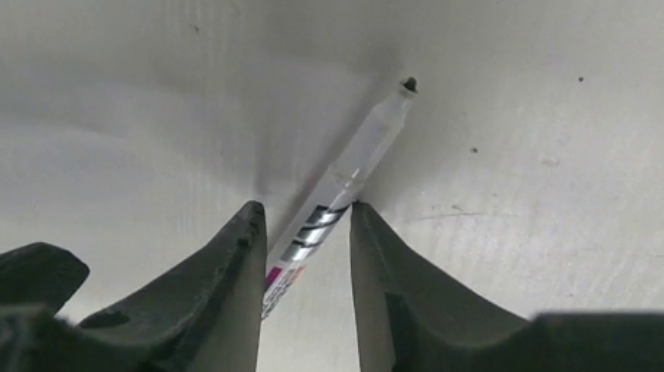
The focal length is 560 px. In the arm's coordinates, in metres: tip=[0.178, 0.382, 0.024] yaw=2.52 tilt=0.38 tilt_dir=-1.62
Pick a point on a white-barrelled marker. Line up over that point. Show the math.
White-barrelled marker: pixel (342, 182)
Going straight down, the gripper lands at: (310, 211)
Gap right in the picture ≈ 0.008 m
Gap up in the picture ≈ 0.009 m
Picture right, in the arm's axes = (cos(yaw), sin(yaw)) = (cos(2.52), sin(2.52)) = (-0.813, 0.582)
Picture up, in the arm's axes = (-sin(yaw), cos(yaw)) = (-0.582, -0.813)
Move = gap right * picture right + gap up * picture up = 0.008 * (-0.813, 0.582) + 0.009 * (-0.582, -0.813) = (-0.012, -0.003) m
New position = tip + move = (0.178, 0.382) + (-0.012, -0.003) = (0.166, 0.379) m
Length of the move = sqrt((-0.012)^2 + (-0.003)^2) = 0.012 m
Lined up before moving (within 0.02 m)? 0.012 < 0.02, so yes
